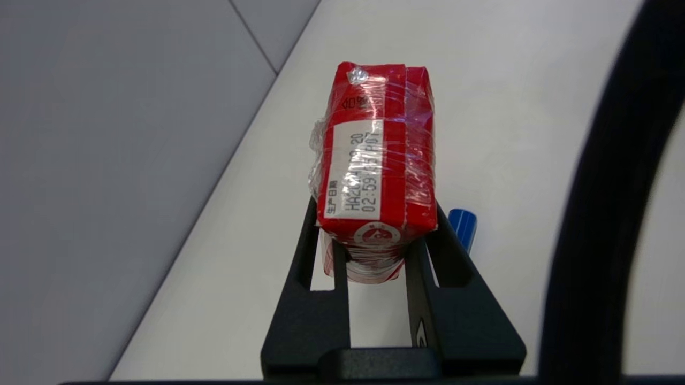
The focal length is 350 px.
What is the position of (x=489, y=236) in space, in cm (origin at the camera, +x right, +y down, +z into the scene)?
(8.7, 2.4, 21.1)

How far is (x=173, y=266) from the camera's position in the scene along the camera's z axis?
0.278 metres

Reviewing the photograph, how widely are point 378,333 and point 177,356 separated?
147mm

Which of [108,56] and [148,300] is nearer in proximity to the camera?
[108,56]

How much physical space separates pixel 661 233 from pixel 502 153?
0.094m

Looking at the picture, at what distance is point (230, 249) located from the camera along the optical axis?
0.880ft

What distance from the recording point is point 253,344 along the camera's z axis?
0.751ft

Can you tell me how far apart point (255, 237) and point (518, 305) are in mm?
185

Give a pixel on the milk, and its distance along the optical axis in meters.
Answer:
[377,160], 0.085 meters

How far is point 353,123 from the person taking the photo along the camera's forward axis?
0.089m

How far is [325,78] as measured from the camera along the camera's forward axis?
0.317 m

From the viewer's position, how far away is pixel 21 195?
18.5cm

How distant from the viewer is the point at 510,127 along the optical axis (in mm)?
237

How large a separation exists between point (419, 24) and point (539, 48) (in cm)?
10.4

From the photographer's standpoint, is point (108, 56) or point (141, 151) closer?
point (108, 56)

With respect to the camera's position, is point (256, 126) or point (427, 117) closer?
point (427, 117)

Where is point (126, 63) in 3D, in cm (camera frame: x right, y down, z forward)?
(-14.0, -8.4, 21.5)

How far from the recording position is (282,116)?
313 millimetres
